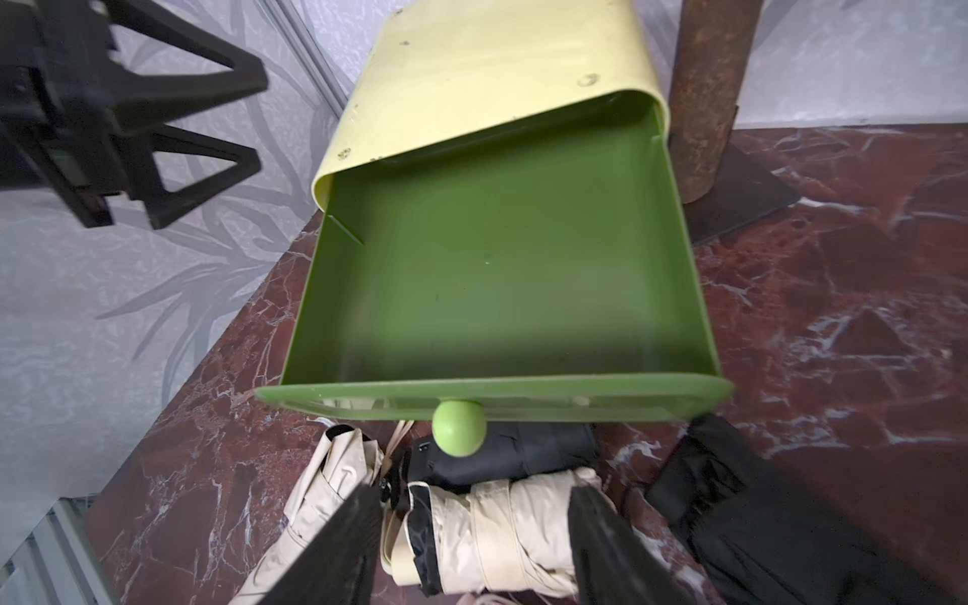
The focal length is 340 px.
Lateral offset direction of the black umbrella located at (x=513, y=450) relative to the TCP: left or right?
=> Hmm, right.
Is the drawer located at (x=497, y=273) within a radius of 0.07 m around the gripper fingertips? Reply YES or NO.
=> NO.
the depth at the black umbrella located at (x=513, y=450) in m? No need to be exact.
=> It's 0.26 m away.
